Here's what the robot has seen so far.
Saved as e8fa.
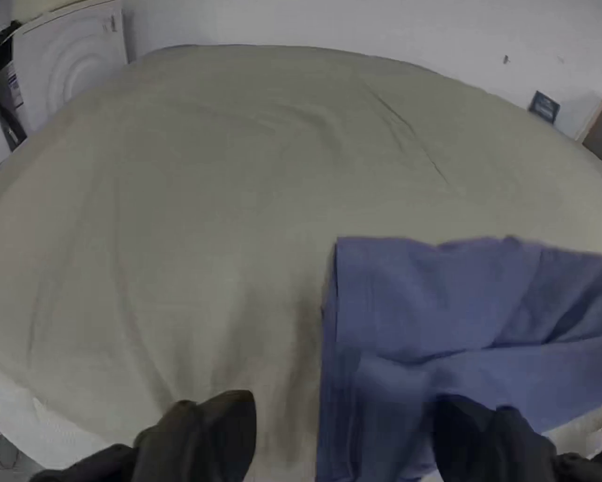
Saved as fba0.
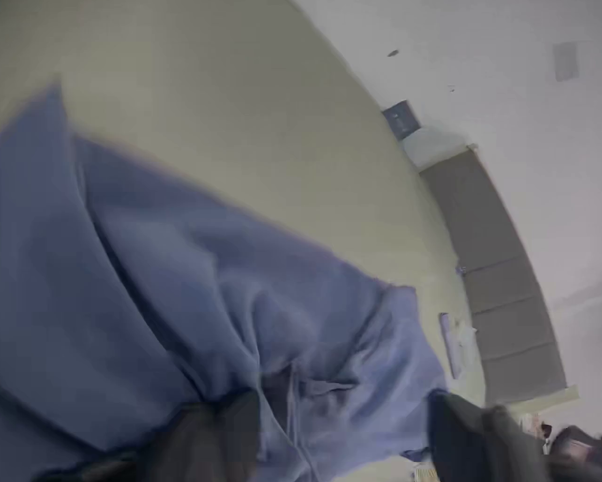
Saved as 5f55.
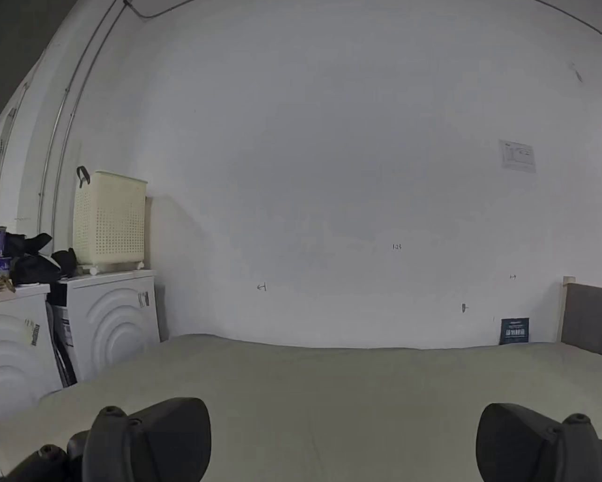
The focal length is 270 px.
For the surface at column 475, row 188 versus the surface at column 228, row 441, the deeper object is the surface at column 475, row 188.
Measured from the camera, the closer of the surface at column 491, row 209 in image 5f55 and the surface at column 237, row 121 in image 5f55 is the surface at column 491, row 209 in image 5f55.
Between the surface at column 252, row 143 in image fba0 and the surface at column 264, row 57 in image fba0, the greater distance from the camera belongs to the surface at column 264, row 57 in image fba0.
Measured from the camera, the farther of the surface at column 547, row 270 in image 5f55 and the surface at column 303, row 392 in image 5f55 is the surface at column 547, row 270 in image 5f55.
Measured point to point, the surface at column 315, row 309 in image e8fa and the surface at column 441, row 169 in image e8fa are 9.5in apart.
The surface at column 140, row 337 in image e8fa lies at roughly 5.9in from the camera.
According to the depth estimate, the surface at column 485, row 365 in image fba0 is 24.3in from the camera.
